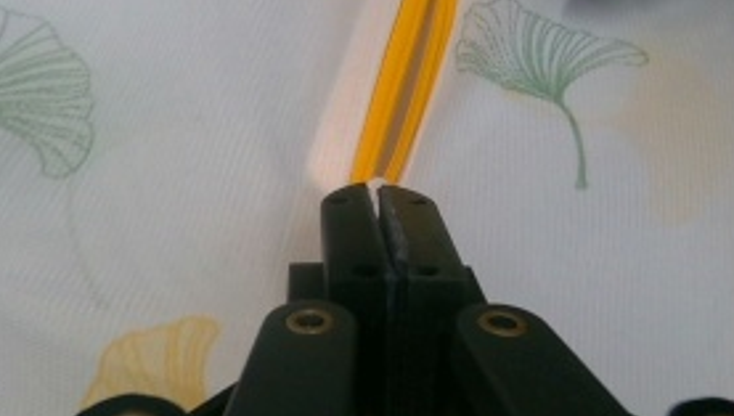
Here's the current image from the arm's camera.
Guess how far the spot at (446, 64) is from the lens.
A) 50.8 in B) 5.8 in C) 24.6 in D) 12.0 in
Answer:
B)
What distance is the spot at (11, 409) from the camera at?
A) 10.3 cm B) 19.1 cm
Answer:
A)
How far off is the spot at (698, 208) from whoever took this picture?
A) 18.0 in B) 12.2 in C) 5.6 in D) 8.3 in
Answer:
C)
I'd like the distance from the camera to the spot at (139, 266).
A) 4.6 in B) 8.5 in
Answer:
A)
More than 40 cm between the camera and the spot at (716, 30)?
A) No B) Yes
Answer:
A)
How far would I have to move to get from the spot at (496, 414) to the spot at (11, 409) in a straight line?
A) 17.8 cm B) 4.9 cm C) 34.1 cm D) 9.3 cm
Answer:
D)
